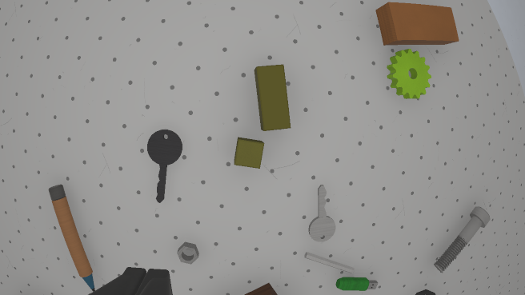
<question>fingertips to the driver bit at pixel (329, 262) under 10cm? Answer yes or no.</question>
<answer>no</answer>
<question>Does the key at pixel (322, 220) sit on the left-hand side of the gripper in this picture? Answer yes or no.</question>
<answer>no</answer>
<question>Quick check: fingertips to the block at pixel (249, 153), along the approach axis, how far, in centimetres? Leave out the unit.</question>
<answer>10.4</answer>
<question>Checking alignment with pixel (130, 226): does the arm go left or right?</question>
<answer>left</answer>
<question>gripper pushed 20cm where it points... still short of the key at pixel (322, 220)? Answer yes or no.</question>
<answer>no</answer>
